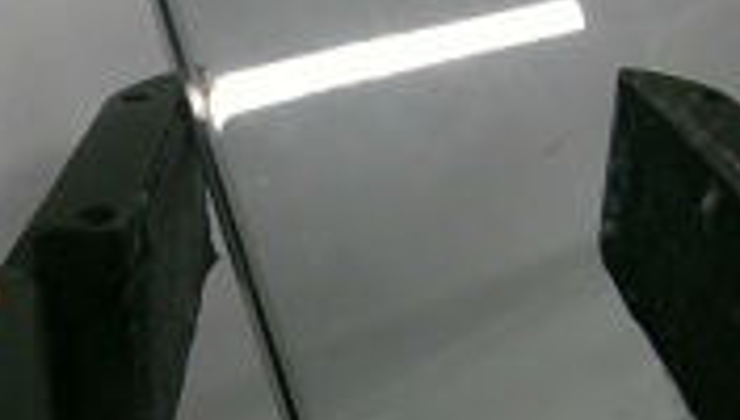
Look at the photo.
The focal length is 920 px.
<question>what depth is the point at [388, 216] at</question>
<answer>0.128 metres</answer>
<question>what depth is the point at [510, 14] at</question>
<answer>0.140 metres</answer>
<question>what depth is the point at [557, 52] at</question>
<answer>0.146 metres</answer>
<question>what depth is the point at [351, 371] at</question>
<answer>0.125 metres</answer>
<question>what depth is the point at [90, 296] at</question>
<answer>0.073 metres</answer>
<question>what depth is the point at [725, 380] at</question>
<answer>0.079 metres</answer>
